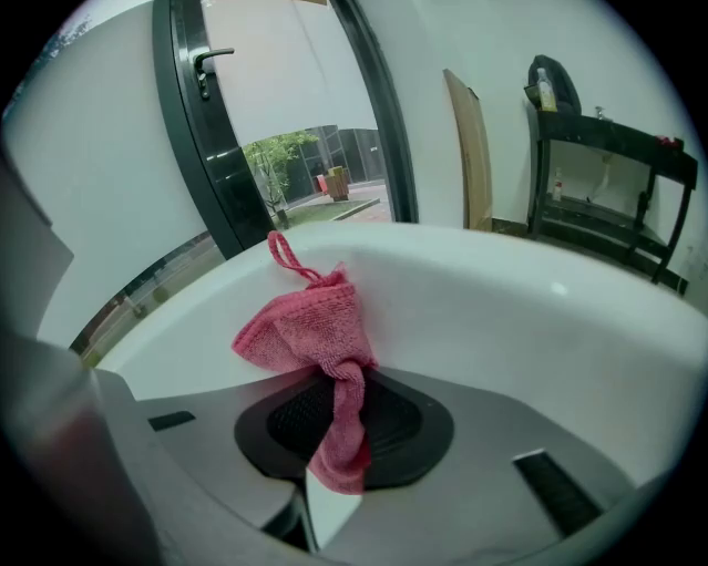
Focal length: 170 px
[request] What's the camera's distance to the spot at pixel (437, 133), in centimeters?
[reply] 51.0
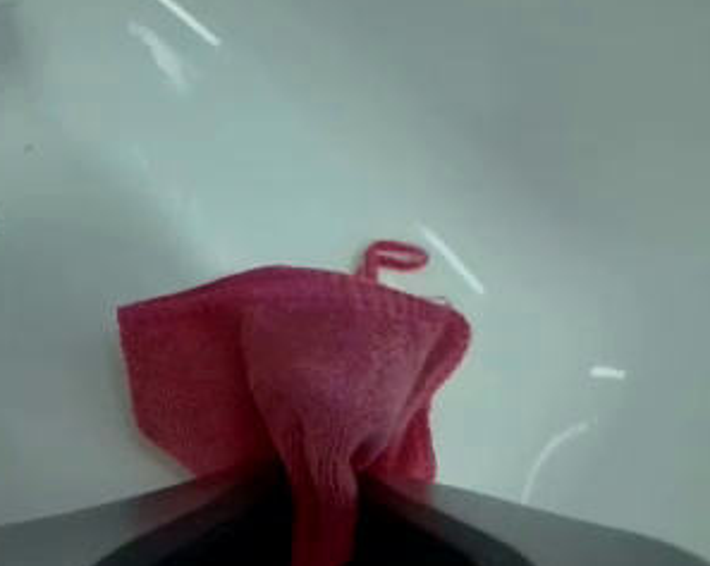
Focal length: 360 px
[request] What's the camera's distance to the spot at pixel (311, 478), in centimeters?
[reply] 9.0
